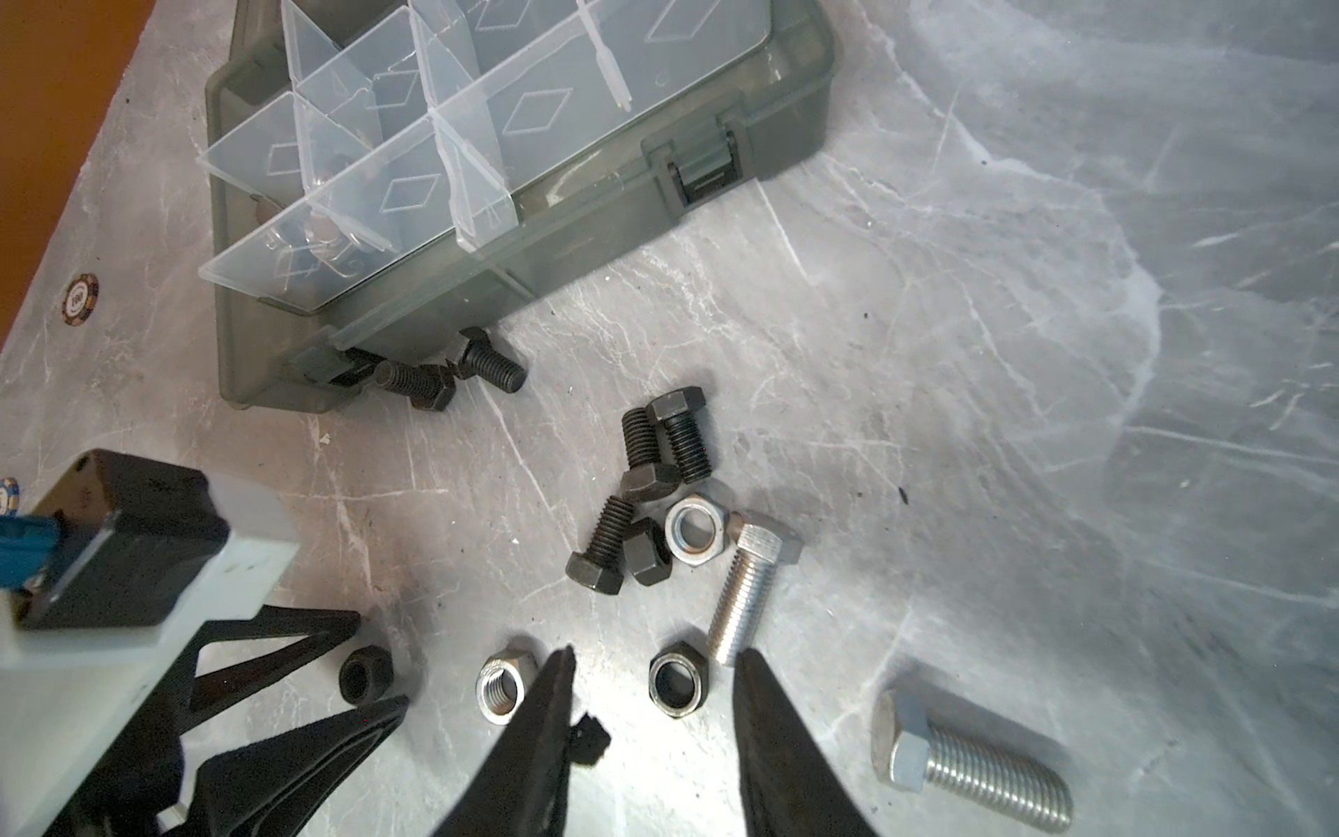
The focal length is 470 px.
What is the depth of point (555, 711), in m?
0.076
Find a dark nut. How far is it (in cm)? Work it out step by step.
Location: (677, 685)
Edges: (656, 703), (702, 656)
Apparent size = √((702 − 656)² + (703 − 656)²) = 66 px
True size ≈ 2.3 cm
Distance = focal length × true size / apparent size = 470 × 2.3 / 66 = 16.4 cm
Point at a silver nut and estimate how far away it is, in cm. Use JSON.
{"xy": [508, 685], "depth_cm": 20.0}
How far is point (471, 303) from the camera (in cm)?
21.4
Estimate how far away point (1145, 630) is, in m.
0.143
